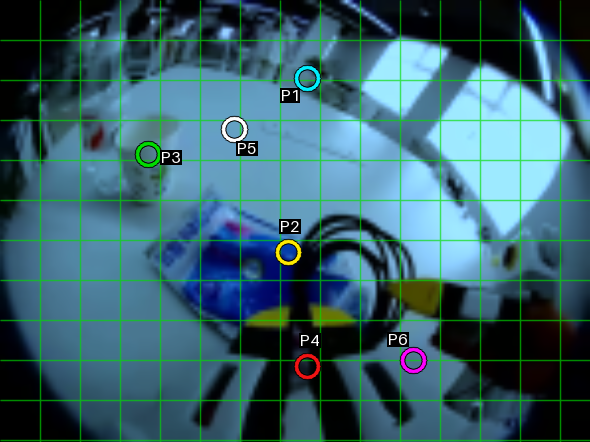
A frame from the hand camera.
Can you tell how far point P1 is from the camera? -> Roughly 100.3in
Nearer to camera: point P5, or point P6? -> Point P6
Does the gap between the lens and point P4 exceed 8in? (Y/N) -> N
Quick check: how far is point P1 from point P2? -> Roughly 130.2in
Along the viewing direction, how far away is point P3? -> Roughly 4.6in
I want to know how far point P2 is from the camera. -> Roughly 6.9in
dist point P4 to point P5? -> Roughly 15.1in
